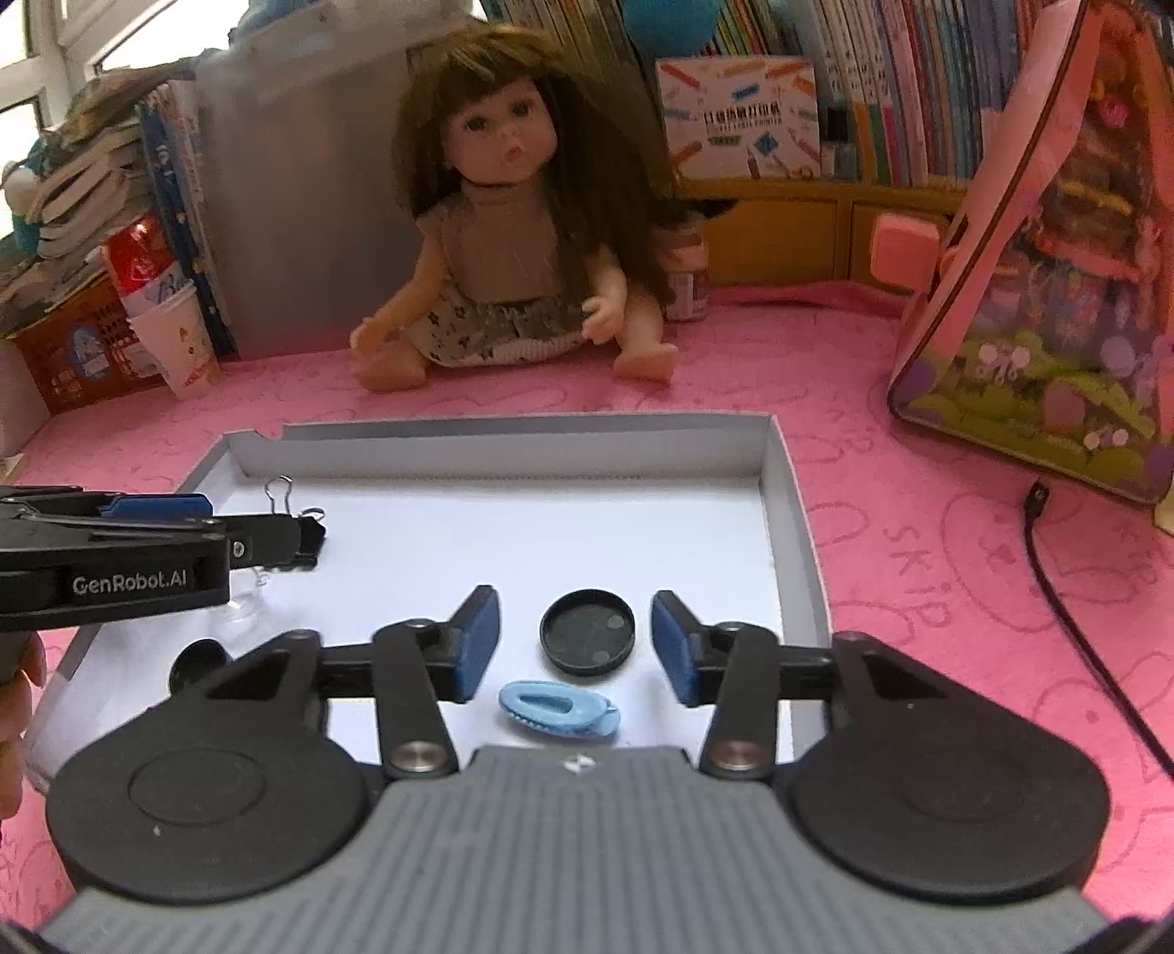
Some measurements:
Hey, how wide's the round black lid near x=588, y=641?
3.4 cm or so.
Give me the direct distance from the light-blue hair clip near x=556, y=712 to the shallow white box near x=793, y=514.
Around 10.7 cm.
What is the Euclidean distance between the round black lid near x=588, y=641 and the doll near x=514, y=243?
Looks like 25.0 cm.
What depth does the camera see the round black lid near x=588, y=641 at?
Looks like 18.3 cm.
